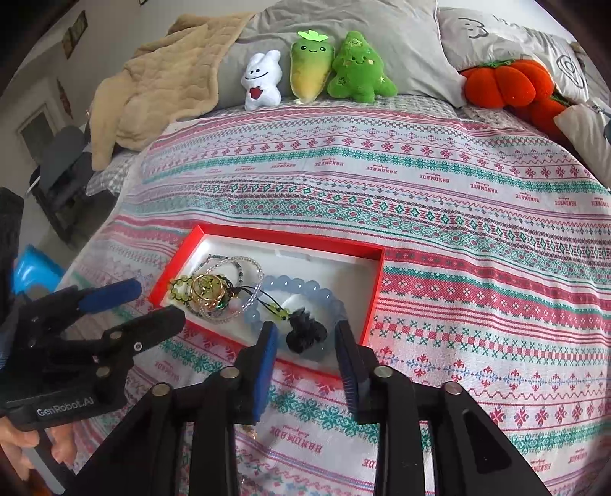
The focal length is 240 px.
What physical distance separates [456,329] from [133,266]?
1.202 ft

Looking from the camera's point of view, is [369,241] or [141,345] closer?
[141,345]

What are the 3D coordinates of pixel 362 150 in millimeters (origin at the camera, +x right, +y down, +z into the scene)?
(78, -162, 290)

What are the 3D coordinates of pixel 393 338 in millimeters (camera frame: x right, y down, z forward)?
(67, 53, 165)

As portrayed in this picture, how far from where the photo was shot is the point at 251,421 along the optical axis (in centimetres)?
6.1

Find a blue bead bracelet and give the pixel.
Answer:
(298, 285)

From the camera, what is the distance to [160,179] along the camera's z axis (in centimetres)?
42.5

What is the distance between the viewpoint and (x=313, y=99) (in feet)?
1.558

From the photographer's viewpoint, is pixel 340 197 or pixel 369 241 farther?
pixel 340 197

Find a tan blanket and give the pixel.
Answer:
(160, 79)

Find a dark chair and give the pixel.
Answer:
(62, 172)

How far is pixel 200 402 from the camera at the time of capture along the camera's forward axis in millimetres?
63

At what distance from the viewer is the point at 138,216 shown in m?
0.353

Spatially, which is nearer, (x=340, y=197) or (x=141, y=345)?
(x=141, y=345)

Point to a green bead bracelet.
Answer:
[177, 287]

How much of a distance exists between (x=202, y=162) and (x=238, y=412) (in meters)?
0.446

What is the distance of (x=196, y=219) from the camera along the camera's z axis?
278mm

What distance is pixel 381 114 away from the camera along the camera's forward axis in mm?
310

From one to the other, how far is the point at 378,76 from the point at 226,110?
1.523 ft

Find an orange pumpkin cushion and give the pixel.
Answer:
[504, 83]

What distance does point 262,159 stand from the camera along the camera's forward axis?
1.130 feet

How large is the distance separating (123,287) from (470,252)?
31.0cm
